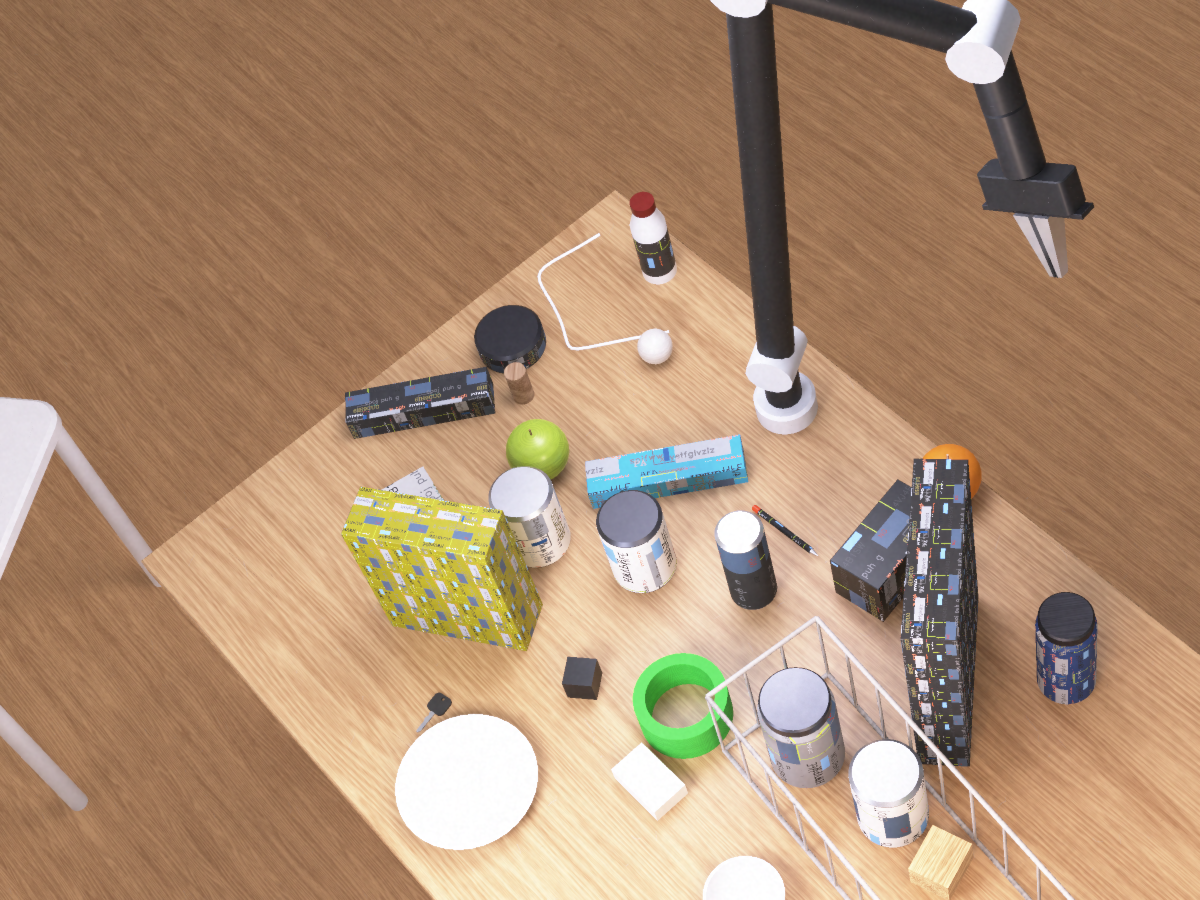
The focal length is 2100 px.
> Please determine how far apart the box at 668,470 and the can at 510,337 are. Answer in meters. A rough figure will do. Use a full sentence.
The 3D distance between the box at 668,470 and the can at 510,337 comes to 0.3 metres.
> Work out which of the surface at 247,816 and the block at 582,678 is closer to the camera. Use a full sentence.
Of the surface at 247,816 and the block at 582,678, nearest the camera position is the block at 582,678.
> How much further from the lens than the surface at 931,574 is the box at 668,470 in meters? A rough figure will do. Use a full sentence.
Measured from the camera, the box at 668,470 sits behind the surface at 931,574 by 0.4 metres.
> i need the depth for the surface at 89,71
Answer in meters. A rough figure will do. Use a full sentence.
Looking through the camera, the surface at 89,71 is about 4.0 metres away.
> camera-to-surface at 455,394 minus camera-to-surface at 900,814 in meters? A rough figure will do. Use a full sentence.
In this image, the surface at 455,394 is behind the surface at 900,814 by roughly 0.4 metres.
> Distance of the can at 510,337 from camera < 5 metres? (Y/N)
Y
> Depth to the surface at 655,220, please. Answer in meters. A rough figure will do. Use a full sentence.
The z-distance from the camera to the surface at 655,220 is 2.5 metres.
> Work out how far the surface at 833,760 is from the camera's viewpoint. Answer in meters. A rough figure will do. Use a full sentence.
The distance between the lens and the surface at 833,760 is 2.2 metres.
